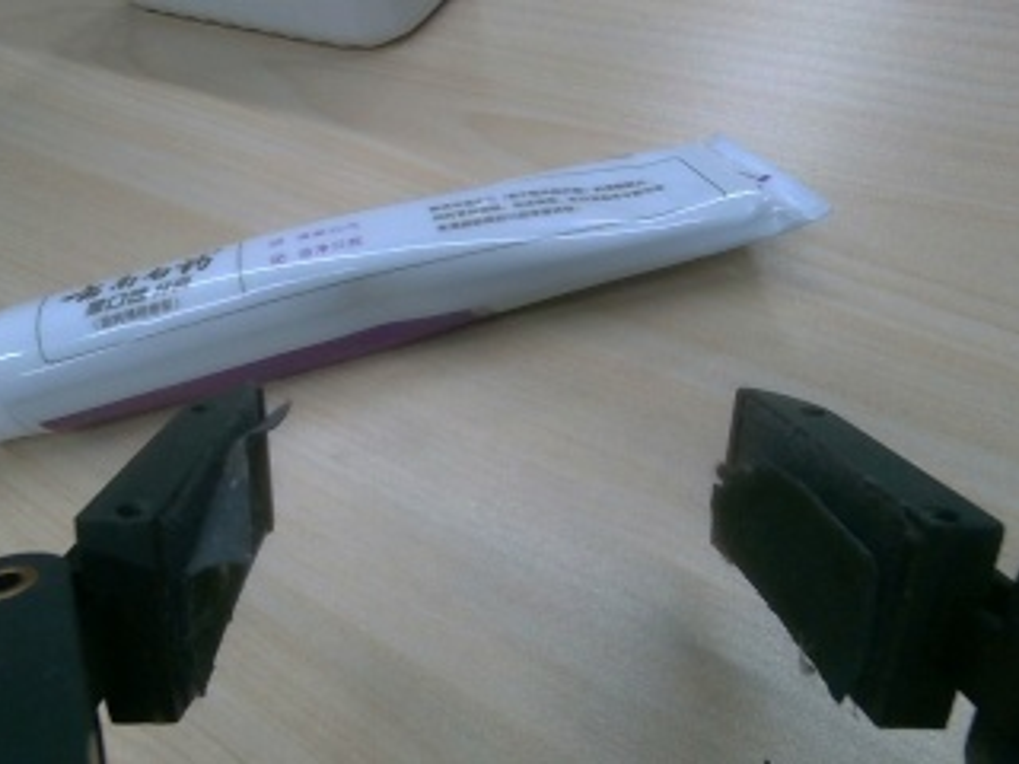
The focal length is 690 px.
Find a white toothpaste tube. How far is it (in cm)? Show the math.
Pixel: (307, 294)
Endpoints: (342, 216), (379, 348)
Size in pixels = sqrt((379 - 342)^2 + (348 - 216)^2) = 137 px
Real size ≈ 3.0 cm
Depth = focal length * real size / size in pixels = 690 * 3.0 / 137 = 15.1 cm
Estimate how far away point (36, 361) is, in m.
0.145
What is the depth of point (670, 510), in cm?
13.5
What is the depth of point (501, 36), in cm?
22.9
